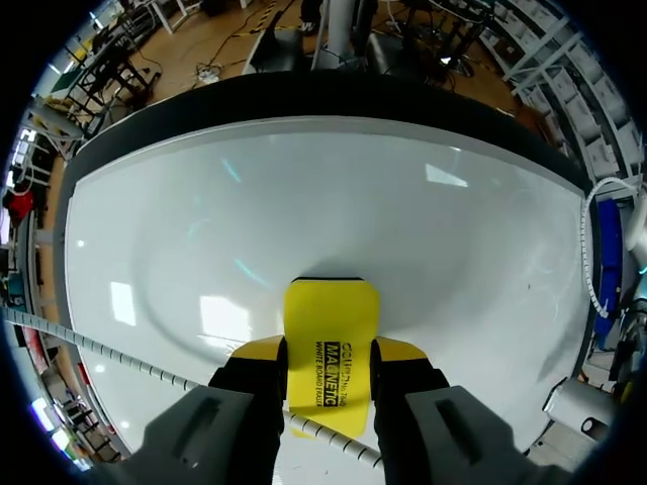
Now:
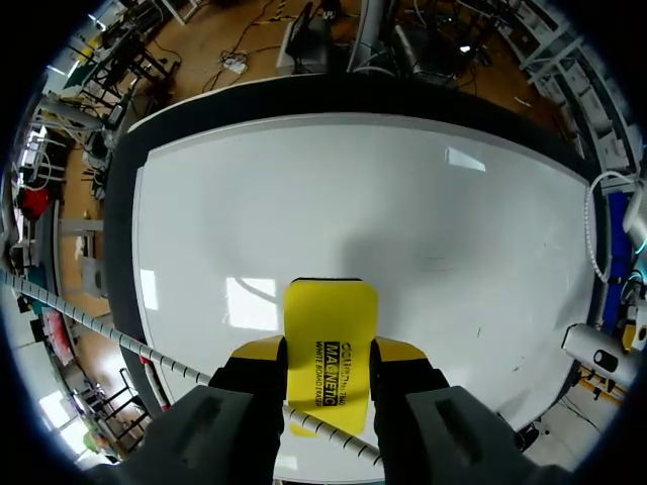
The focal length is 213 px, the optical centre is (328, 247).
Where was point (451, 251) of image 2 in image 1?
hidden
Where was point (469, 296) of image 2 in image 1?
hidden
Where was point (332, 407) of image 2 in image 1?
moved
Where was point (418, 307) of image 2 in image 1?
hidden
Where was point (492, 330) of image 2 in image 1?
hidden
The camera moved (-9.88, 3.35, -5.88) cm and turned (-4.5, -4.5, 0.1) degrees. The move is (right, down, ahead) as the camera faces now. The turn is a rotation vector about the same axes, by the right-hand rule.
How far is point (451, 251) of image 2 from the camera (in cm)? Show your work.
In image 1: hidden, so can't triangulate
Estimated depth ~ 19.1 cm
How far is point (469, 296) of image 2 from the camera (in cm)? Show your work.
In image 1: hidden, so can't triangulate
Estimated depth ~ 19.1 cm
